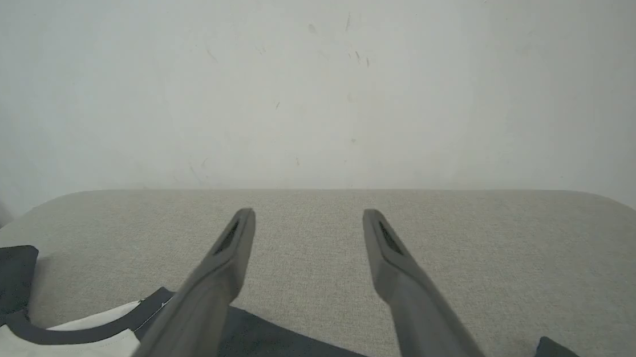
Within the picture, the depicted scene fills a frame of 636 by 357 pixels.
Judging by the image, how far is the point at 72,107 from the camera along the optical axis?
2.053ft

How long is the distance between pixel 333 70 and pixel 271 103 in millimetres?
139

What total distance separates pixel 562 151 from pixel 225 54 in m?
0.686

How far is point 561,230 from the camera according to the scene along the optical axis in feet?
1.192

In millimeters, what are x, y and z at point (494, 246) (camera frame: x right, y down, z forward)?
(210, 81, 336)

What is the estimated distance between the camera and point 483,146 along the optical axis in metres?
0.570

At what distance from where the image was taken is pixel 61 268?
0.332 metres

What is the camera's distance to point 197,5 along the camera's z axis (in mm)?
495

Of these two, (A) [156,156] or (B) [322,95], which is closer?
(B) [322,95]

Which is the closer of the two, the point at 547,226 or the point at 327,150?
the point at 547,226

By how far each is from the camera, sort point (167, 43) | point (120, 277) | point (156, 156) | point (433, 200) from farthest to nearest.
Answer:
1. point (156, 156)
2. point (167, 43)
3. point (433, 200)
4. point (120, 277)

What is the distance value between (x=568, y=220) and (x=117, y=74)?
2.755ft

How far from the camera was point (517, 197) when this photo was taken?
449 mm

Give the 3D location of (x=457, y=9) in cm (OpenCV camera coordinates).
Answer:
(22.7, -27.5, 45.7)

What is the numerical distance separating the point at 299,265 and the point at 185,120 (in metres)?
0.461

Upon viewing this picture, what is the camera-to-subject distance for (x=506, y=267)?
303 mm

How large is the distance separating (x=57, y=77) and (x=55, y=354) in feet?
2.101

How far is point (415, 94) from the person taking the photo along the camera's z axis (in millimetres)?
532

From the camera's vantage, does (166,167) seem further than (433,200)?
Yes

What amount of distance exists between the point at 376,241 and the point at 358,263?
23.6 centimetres

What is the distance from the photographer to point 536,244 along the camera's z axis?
0.338 m

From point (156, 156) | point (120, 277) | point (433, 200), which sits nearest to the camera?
point (120, 277)

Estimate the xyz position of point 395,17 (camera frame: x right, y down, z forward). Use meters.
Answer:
(0.129, -0.269, 0.472)
